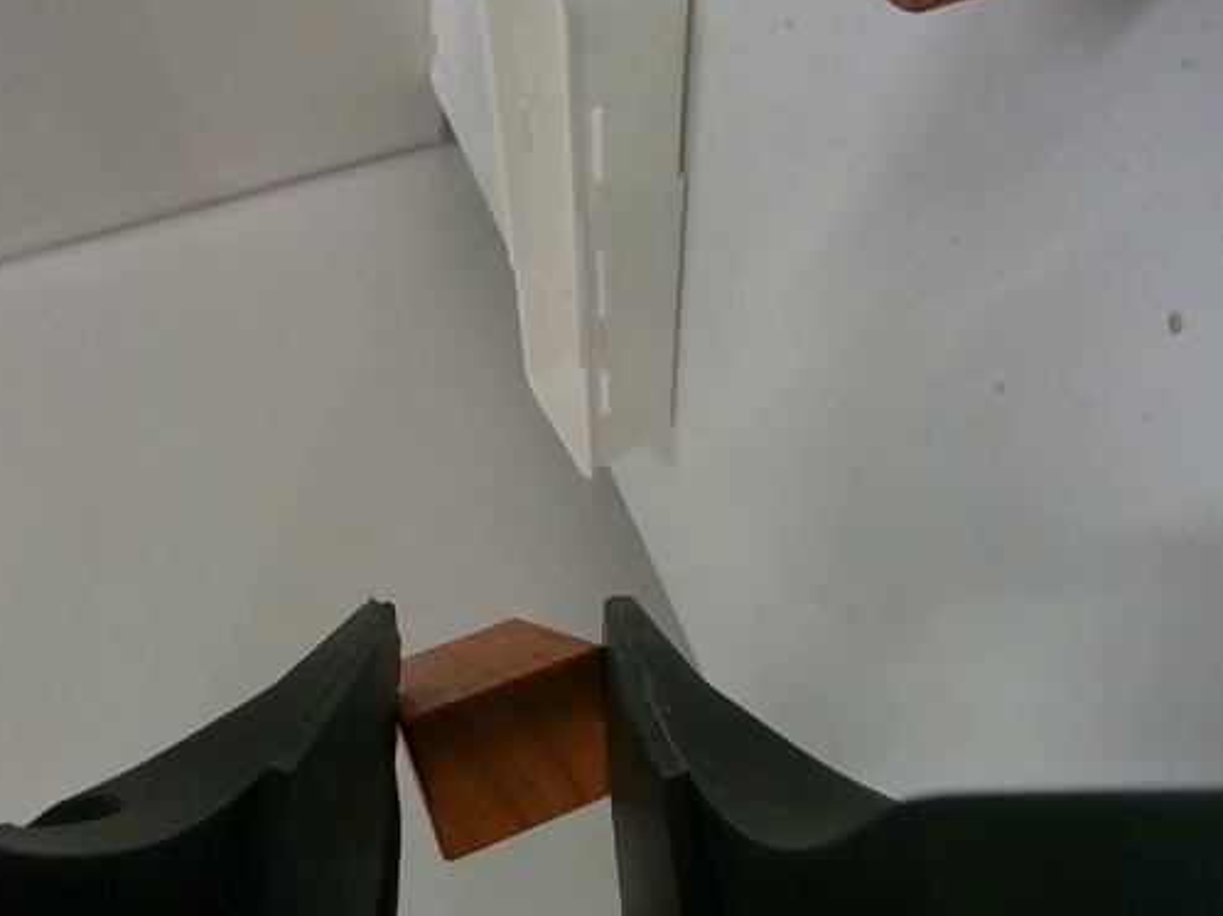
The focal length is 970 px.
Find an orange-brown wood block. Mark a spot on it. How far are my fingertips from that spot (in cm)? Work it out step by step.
Where the fingertips would meet: pixel (503, 618), depth ≈ 14.9 cm
Orange-brown wood block: pixel (497, 706), depth ≈ 13.3 cm
Forward = object depth − fingertip depth = 13.3 − 14.9 = -1.6 cm
Right of the fingertips ≈ 0.0 cm
Down from the fingertips ≈ 1.0 cm
Distance = √(forward² + right² + down²) = √((-1.6)² + 0.0² + 1.0²) = 1.9 cm
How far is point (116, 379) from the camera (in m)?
0.822
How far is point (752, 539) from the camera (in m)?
0.545
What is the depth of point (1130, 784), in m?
0.315
